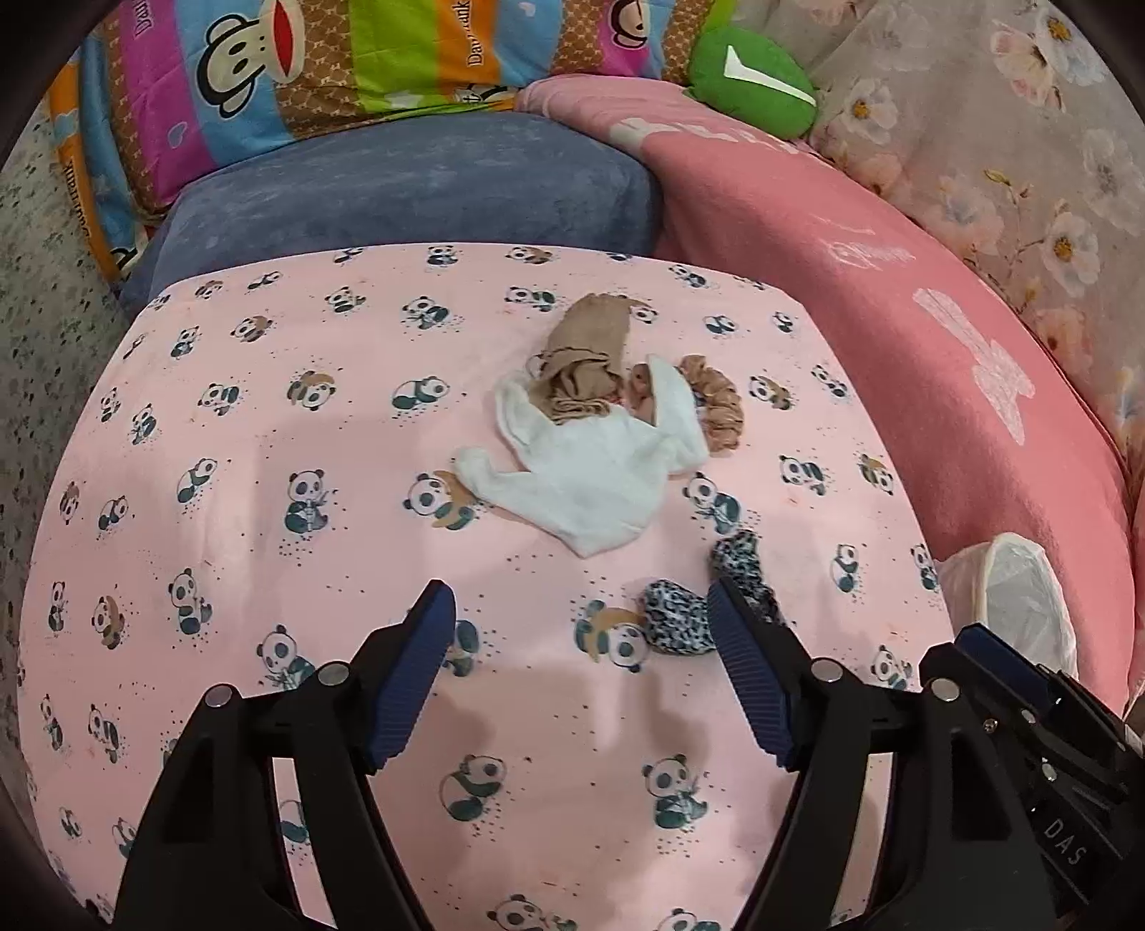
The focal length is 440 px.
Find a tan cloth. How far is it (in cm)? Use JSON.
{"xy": [584, 357], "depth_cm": 21.9}
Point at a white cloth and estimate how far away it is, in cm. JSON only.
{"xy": [593, 480], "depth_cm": 20.5}
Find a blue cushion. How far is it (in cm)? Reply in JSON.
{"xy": [415, 193], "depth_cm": 40.2}
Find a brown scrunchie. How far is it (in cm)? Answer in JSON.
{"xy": [719, 408], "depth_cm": 24.7}
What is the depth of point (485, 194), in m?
0.450
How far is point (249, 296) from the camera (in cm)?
26.2
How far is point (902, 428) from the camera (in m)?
0.378
